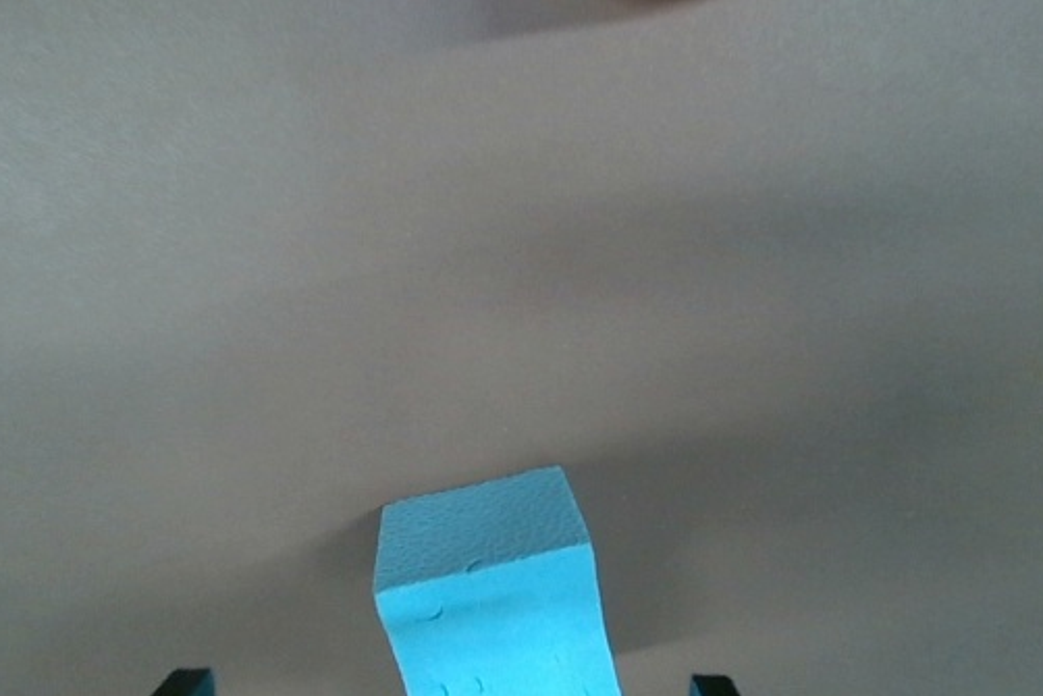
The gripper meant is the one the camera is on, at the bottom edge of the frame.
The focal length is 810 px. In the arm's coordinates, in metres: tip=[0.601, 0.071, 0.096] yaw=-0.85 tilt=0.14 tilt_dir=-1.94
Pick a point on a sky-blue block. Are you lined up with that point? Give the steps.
Sky-blue block: pixel (487, 584)
Where the gripper would land: (456, 588)
Gap right in the image ≈ 0.007 m
Gap up in the image ≈ 0.000 m
Image right, in the arm's axes = (cos(yaw), sin(yaw)) = (cos(-0.85), sin(-0.85)) = (0.660, -0.751)
Image up, in the arm's axes = (-sin(yaw), cos(yaw)) = (0.751, 0.660)
Move = gap right · image right + gap up · image up = 0.007 · (0.660, -0.751) + 0.000 · (0.751, 0.660) = (0.005, -0.005) m
Goal = tip + move = (0.601, 0.071) + (0.005, -0.005) = (0.606, 0.066) m
Distance to move = √(0.005² + (-0.005)²) = 0.007 m
Lined up (within 0.02 m)? 0.007 < 0.02, so yes
